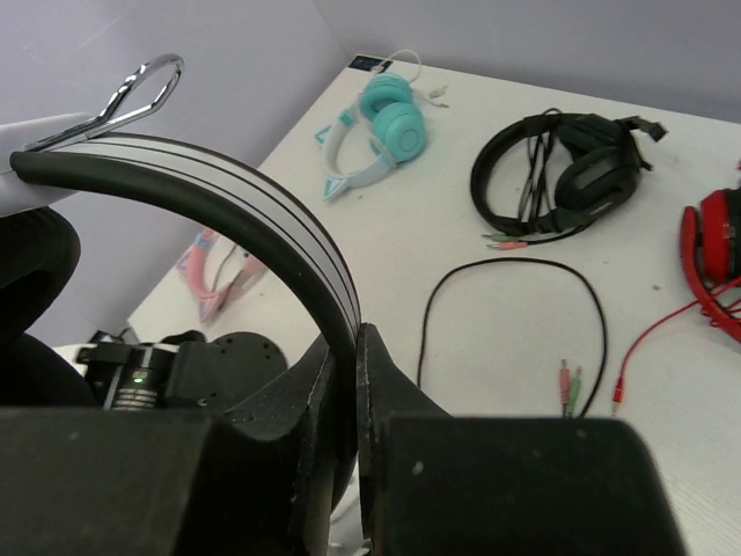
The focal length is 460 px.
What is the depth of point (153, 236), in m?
0.853
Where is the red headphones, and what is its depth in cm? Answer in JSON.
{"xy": [709, 232], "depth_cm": 38.1}
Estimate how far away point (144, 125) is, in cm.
75.9
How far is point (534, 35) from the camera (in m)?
0.599
